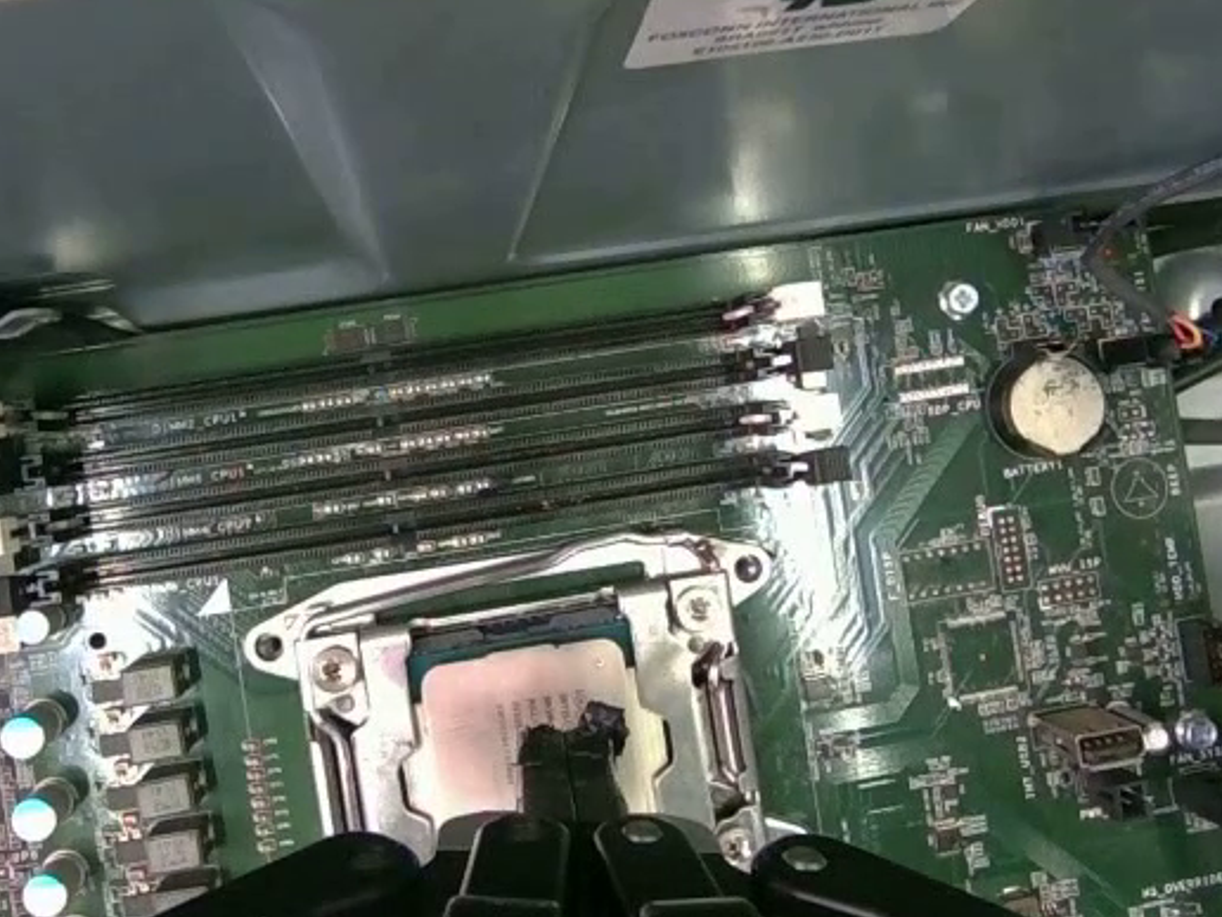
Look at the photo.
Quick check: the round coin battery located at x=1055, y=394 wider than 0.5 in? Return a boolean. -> True
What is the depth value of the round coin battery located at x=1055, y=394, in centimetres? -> 18.8 cm.
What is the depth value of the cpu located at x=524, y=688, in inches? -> 7.0 in.
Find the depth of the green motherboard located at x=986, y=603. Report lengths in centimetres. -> 19.2 cm.
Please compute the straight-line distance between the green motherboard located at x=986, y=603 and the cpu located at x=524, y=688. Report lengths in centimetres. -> 9.7 cm.
